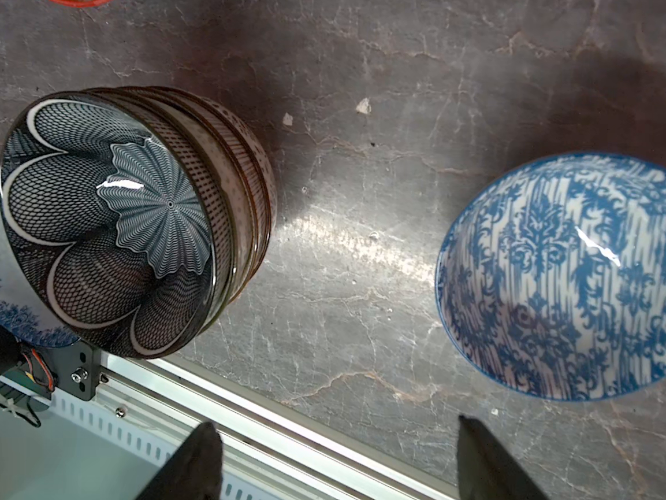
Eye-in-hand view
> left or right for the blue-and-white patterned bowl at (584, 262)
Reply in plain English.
Going by the photo, right.
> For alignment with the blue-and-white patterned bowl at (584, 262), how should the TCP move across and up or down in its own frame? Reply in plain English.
Move the gripper 13.7cm to the right and 2.7cm down.
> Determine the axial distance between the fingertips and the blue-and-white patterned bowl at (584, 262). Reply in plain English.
Around 12.2cm to go.
